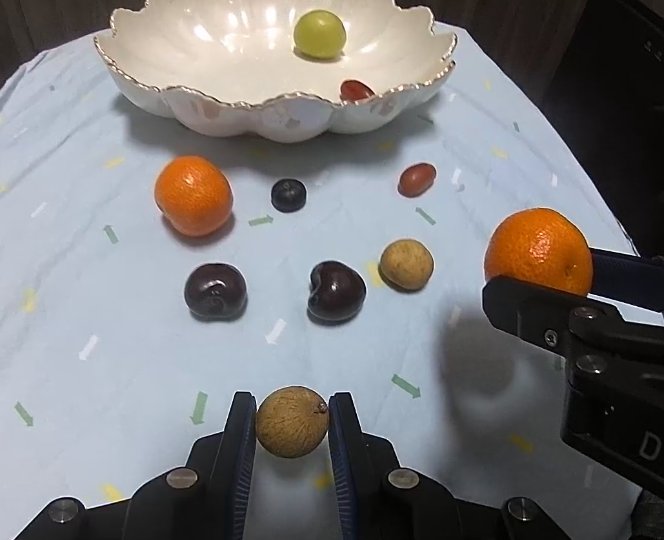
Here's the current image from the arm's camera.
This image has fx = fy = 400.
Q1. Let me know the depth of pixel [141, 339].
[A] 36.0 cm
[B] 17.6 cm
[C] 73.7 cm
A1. [B]

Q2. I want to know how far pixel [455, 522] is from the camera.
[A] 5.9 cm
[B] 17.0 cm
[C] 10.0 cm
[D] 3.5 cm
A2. [A]

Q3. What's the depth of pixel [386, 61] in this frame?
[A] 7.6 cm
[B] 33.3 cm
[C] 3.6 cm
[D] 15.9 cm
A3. [B]

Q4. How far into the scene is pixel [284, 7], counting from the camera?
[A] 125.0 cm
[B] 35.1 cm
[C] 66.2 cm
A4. [B]

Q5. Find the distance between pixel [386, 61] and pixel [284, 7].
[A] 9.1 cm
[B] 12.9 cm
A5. [B]

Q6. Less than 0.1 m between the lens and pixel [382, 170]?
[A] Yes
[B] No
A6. [B]

